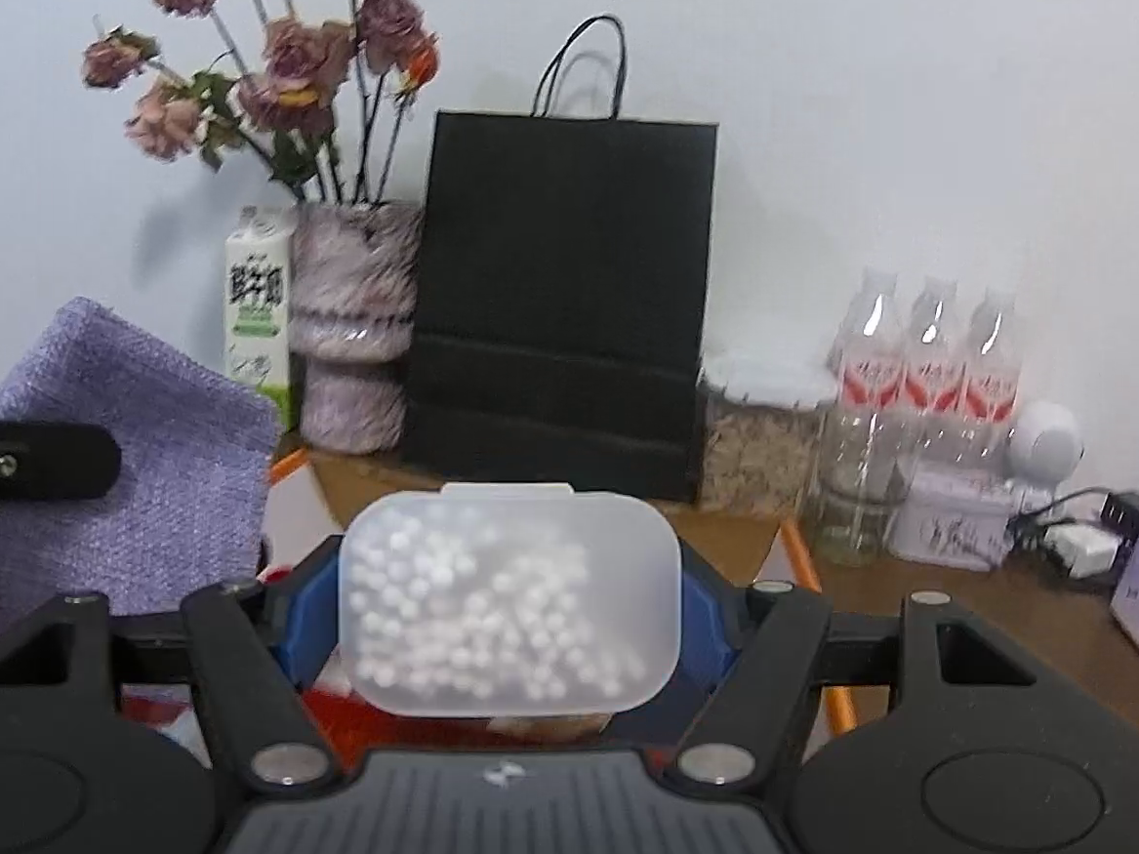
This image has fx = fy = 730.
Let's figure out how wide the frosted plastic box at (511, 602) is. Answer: 5.6 cm
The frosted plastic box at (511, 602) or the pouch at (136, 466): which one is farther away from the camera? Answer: the pouch
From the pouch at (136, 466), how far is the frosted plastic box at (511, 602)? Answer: 12.0 cm
